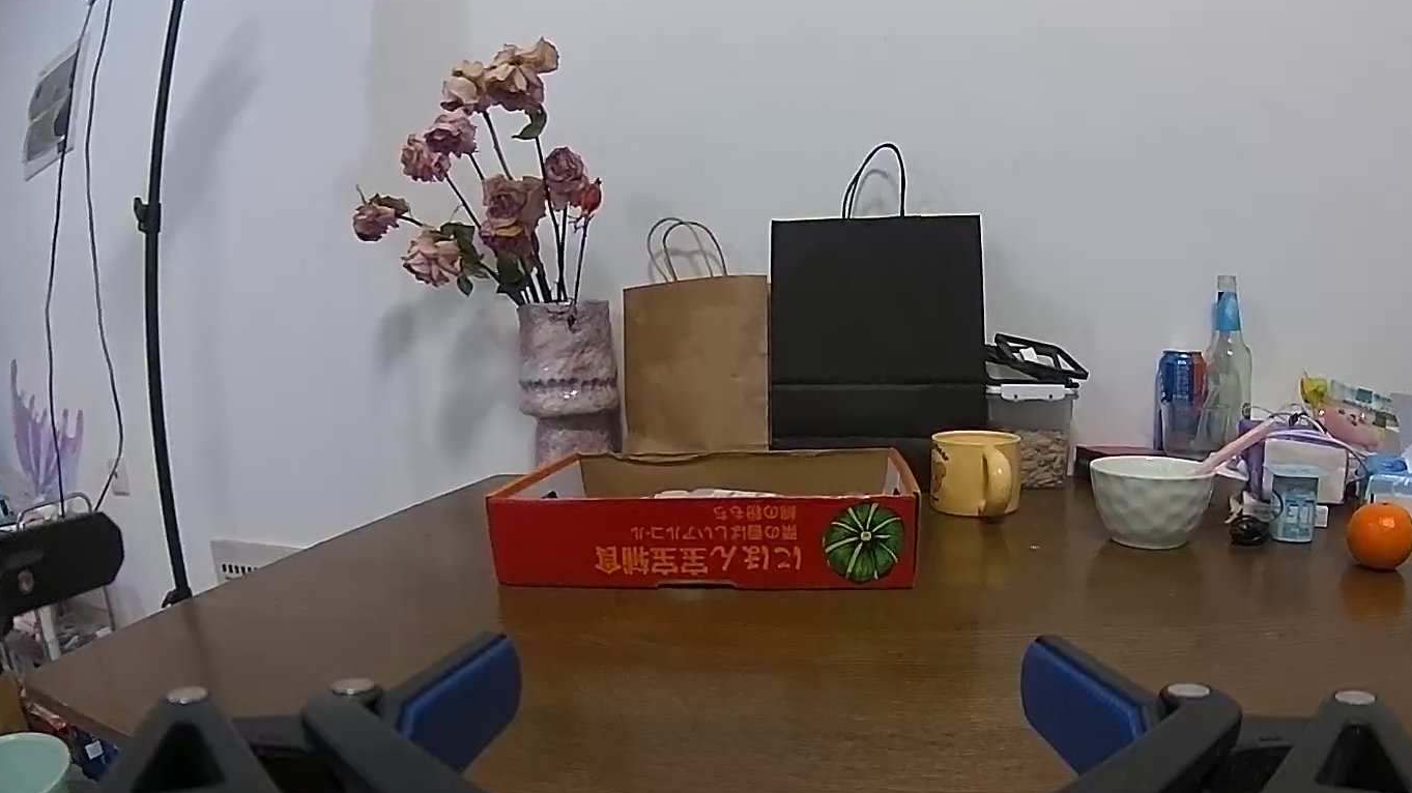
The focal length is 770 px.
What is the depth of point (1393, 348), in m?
0.836
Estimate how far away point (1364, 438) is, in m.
0.782
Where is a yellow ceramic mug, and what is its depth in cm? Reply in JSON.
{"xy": [976, 466], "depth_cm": 74.1}
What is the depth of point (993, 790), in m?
0.288
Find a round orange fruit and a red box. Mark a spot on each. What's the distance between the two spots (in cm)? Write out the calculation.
Round orange fruit: pixel (1379, 532), depth ≈ 48.0 cm
Red box: pixel (826, 518), depth ≈ 53.9 cm
Difference in the image plane ≈ 45.3 cm
Depth difference = 53.9 - 48.0 = 5.9 cm
Total distance = √(difference in the image plane² + depth difference²) = √(45.3² + 5.9²) = 45.7 cm
